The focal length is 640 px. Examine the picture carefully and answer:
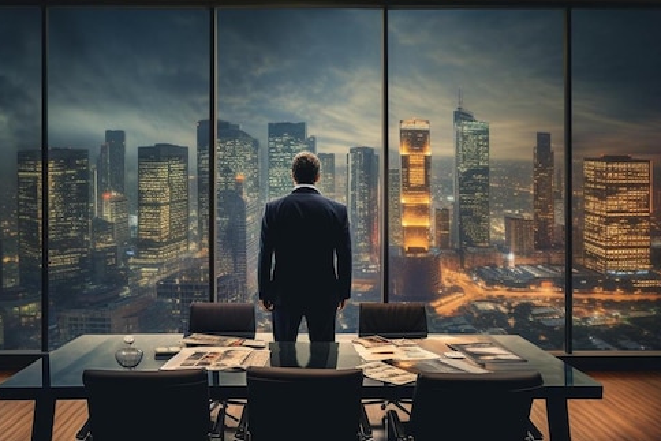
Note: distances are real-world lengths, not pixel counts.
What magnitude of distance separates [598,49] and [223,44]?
323 centimetres

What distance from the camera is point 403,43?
5.46m

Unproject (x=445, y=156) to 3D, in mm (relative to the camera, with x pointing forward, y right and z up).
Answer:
(5488, 974, 542)

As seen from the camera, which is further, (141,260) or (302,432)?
(141,260)

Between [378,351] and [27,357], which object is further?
[27,357]

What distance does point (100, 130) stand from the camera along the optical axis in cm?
538

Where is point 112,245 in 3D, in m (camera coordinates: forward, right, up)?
(5.39, -1.86, -0.21)

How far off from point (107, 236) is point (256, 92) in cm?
177

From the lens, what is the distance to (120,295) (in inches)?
210

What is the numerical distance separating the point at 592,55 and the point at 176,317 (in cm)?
419

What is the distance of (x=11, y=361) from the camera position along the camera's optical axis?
5403 mm

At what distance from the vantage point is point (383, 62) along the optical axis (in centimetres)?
543

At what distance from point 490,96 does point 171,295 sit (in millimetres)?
3187

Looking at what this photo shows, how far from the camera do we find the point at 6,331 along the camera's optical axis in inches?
213

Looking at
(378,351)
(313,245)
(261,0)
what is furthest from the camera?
(261,0)

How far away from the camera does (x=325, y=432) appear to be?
2.28 m

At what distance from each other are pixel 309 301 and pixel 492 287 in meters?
2.33

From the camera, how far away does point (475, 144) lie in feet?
18.2

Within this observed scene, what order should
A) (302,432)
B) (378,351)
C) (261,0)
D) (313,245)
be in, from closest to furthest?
(302,432) < (378,351) < (313,245) < (261,0)

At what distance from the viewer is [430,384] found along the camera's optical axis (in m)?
2.22

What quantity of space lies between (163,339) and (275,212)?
1006 mm

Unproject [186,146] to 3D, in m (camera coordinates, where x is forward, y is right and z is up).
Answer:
(5.41, -1.22, 0.63)
